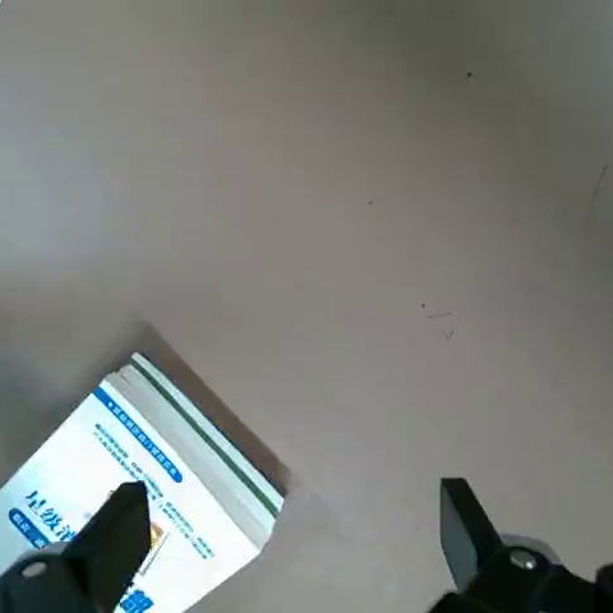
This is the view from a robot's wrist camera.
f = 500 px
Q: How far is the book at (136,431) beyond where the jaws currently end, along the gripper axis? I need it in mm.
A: About 195 millimeters.
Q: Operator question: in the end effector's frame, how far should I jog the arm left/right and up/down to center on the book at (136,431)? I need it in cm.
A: 13.0 centimeters left, then 5.7 centimeters down.
